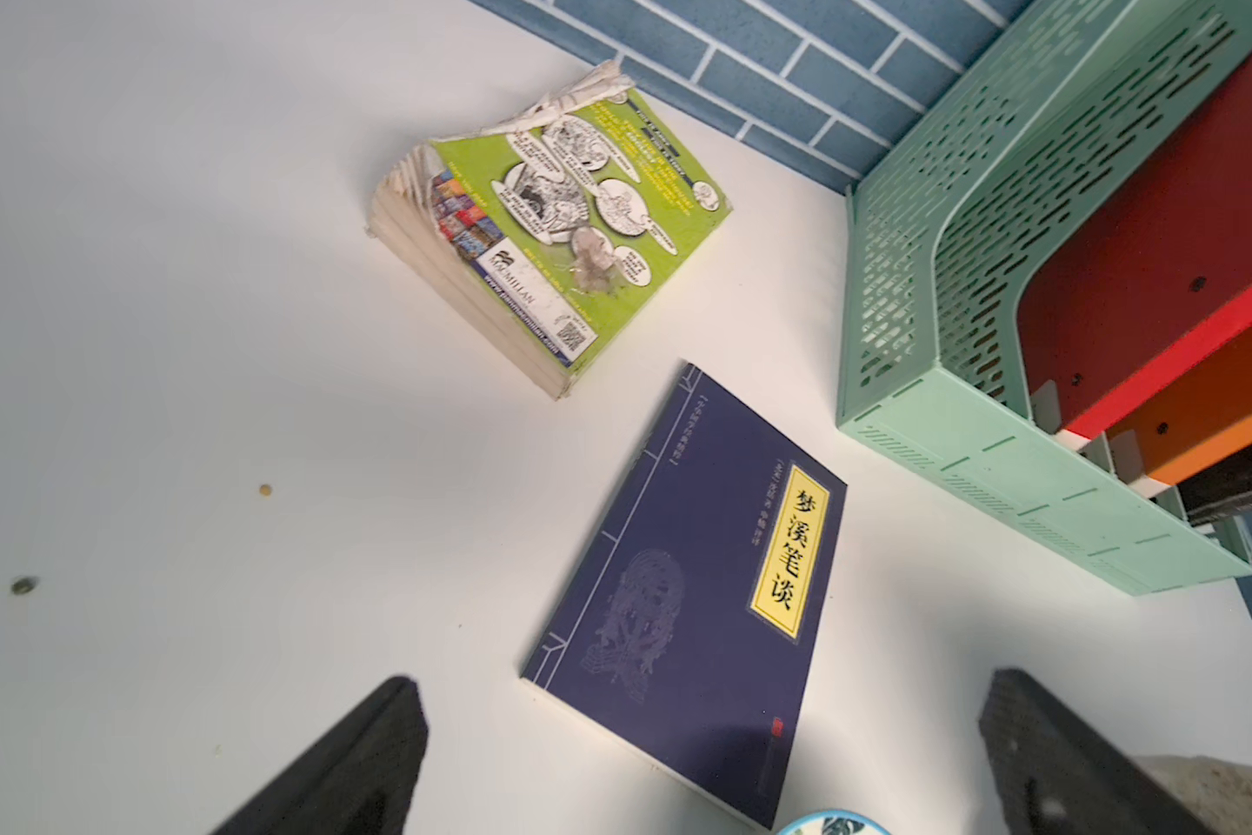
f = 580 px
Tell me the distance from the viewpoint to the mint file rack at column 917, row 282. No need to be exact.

0.40 metres

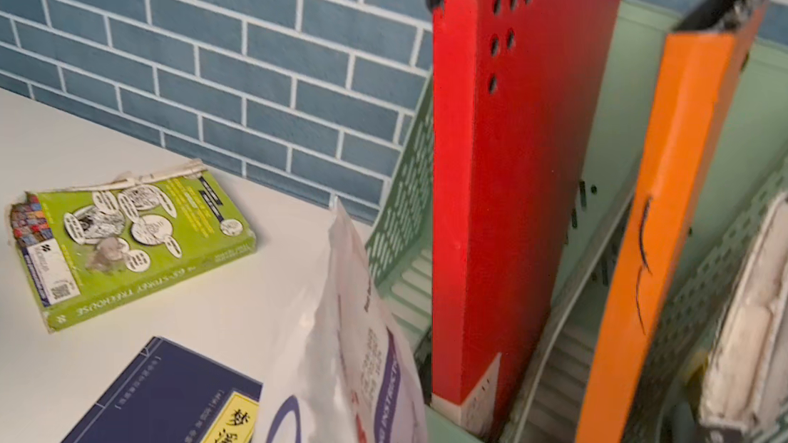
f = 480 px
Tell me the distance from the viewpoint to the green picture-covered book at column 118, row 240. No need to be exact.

0.45 metres

